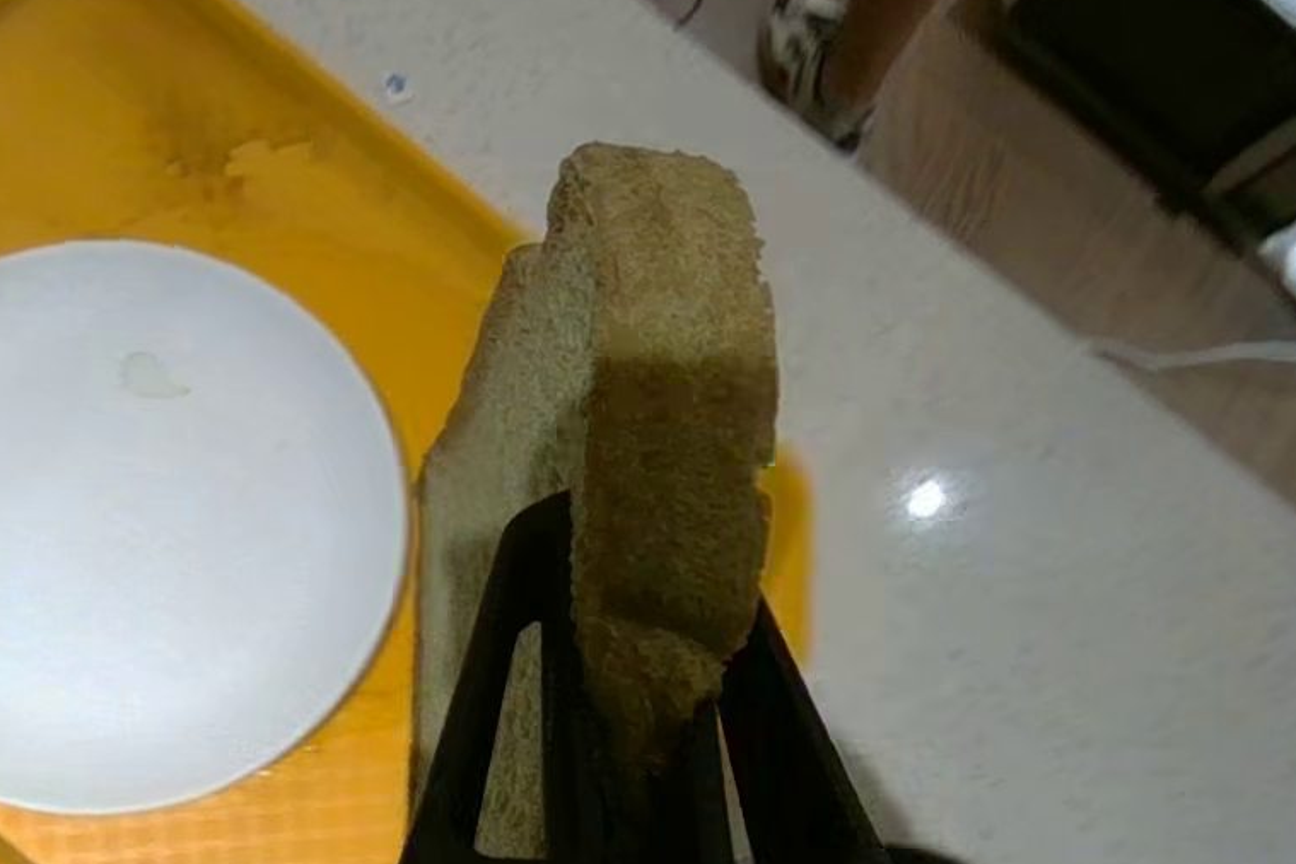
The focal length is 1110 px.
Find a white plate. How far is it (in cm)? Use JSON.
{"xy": [96, 497], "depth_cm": 39.0}
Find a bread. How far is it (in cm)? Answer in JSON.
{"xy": [612, 412], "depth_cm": 8.6}
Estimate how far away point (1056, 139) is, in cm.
154.6
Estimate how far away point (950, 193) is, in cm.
149.5
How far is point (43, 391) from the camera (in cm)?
39.2
